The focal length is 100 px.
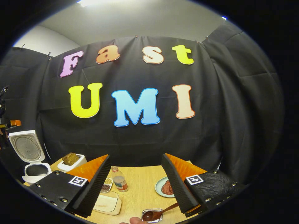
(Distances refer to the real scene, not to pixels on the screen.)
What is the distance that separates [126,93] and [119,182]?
0.658 meters

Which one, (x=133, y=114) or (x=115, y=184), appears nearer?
(x=115, y=184)

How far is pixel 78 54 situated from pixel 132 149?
1.166m

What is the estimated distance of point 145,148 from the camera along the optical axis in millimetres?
713

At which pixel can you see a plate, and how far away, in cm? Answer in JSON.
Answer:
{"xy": [159, 185], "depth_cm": 41.2}

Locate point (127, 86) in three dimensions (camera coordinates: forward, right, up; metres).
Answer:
(0.722, -0.164, 0.222)

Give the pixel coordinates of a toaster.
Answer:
(72, 167)

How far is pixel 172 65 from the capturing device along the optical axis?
772 mm

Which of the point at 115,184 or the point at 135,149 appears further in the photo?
the point at 135,149

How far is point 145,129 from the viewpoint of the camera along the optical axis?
0.720 metres

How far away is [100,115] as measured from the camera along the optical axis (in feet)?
2.255

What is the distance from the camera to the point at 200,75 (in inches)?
30.50

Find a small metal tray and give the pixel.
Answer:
(160, 217)

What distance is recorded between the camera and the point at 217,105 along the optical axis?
0.735m

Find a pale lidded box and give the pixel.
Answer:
[106, 203]

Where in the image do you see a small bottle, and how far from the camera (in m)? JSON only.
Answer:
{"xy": [119, 182], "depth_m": 0.340}

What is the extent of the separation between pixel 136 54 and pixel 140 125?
688 millimetres

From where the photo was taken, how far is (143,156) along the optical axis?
2.328ft

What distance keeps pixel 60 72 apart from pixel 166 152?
50.09 inches

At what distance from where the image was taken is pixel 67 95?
0.640 meters

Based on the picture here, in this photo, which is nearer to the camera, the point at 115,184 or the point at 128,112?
the point at 115,184

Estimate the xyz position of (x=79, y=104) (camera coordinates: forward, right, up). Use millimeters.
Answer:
(657, -553, 73)
